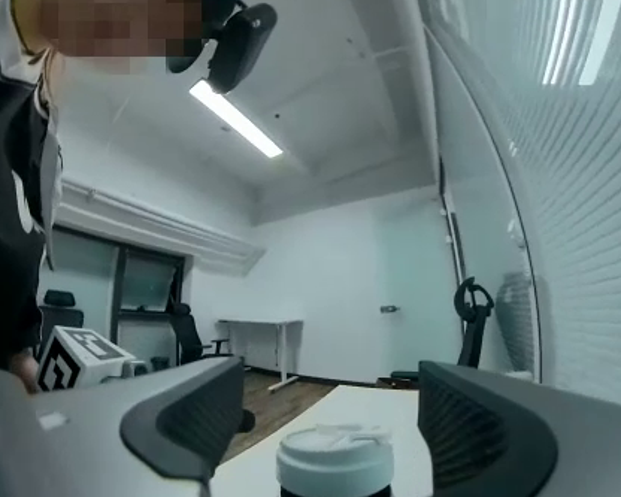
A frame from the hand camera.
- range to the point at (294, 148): 3.19 meters
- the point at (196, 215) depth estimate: 3.06 meters
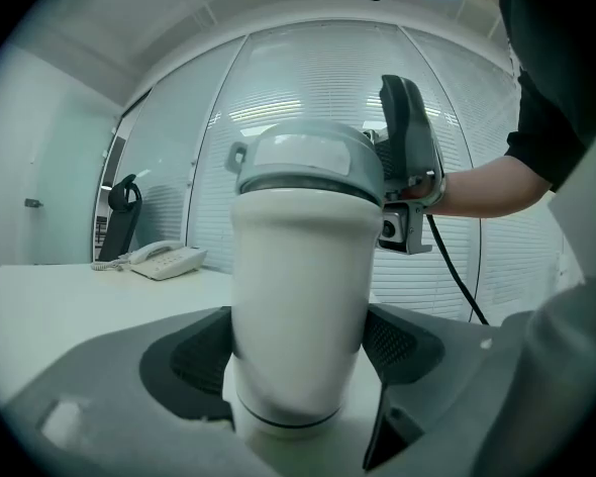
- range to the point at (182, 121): 0.57 meters
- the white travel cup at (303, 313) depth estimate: 0.05 meters
